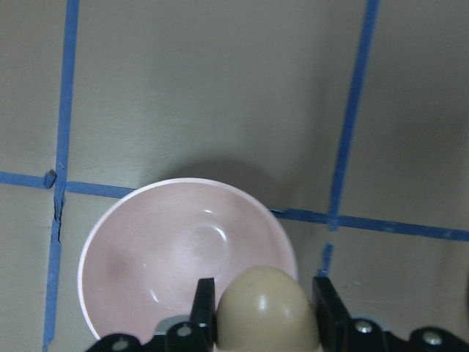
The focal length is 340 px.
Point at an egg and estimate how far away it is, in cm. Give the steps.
Position in the image: (264, 312)
Edge pixels: (218, 309), (312, 309)
Apparent size = 312 - 218 = 94 px
Real size ≈ 3.9 cm
Depth = focal length × real size / apparent size = 340 × 3.9 / 94 = 14.1 cm
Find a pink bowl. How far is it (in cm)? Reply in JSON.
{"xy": [178, 231], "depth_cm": 28.9}
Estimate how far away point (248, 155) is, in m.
0.291
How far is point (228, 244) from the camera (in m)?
0.290
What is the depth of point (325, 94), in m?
0.285
